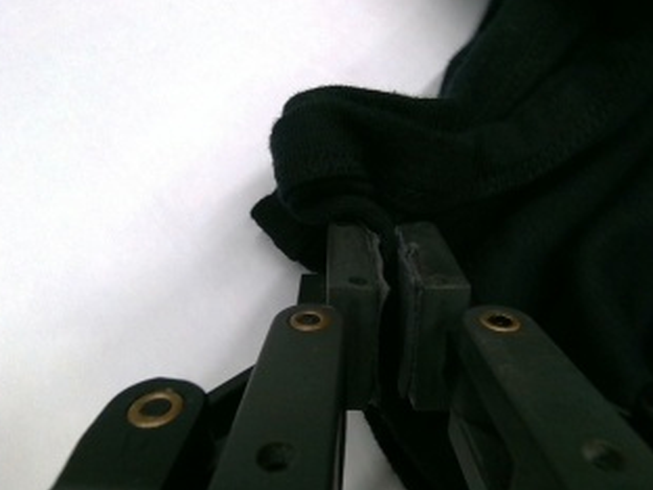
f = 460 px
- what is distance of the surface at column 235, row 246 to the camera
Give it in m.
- It's about 0.129 m away.
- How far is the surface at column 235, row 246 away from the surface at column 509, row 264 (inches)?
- They're about 2.9 in apart.
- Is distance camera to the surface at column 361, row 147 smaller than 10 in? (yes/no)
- Yes
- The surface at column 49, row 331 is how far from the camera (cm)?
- Maybe 12.0 cm.
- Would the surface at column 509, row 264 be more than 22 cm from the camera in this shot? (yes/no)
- No
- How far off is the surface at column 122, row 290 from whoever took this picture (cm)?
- It's roughly 12.4 cm from the lens.
